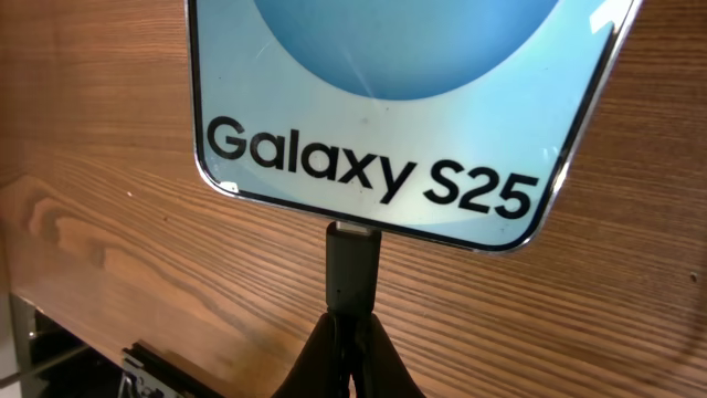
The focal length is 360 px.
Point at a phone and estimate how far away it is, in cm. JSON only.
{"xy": [391, 112], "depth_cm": 6.2}
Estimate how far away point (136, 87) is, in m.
0.379
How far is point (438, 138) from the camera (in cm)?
6.2
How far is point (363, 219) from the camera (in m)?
0.071
